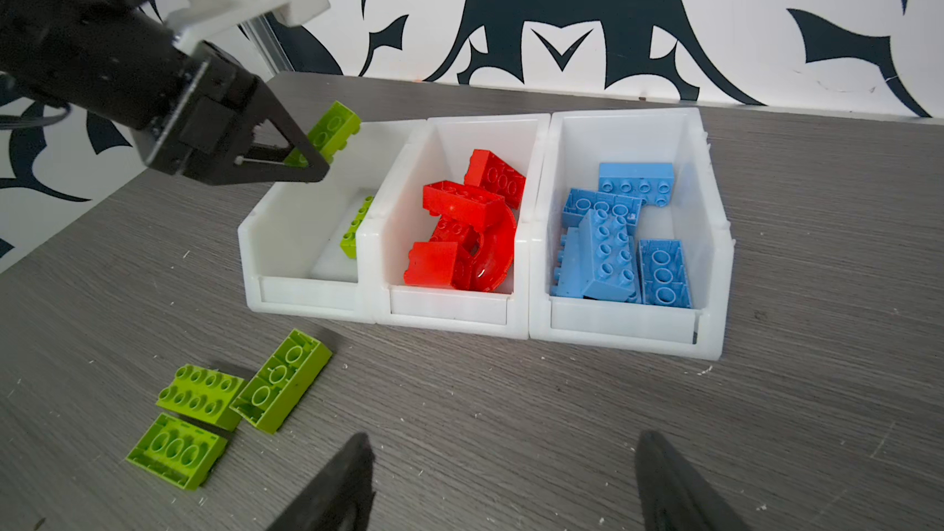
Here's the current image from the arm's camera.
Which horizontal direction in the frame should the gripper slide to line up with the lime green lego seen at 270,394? left
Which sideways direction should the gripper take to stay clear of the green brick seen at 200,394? right
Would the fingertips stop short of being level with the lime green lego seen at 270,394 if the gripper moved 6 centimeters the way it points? Yep.
